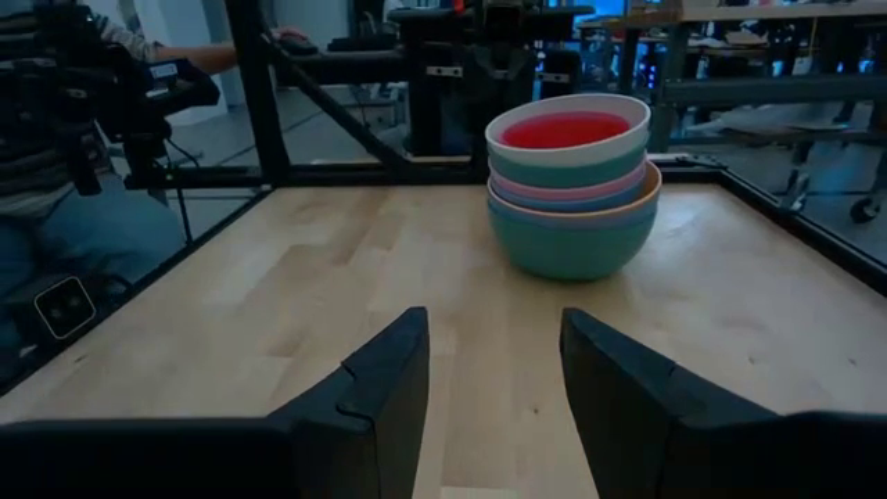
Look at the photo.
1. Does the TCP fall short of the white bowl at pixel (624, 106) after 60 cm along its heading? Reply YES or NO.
NO.
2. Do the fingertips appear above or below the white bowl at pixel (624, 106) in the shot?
Below.
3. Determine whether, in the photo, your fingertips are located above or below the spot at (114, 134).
Below.
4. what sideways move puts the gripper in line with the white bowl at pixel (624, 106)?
Right 16.2 cm.
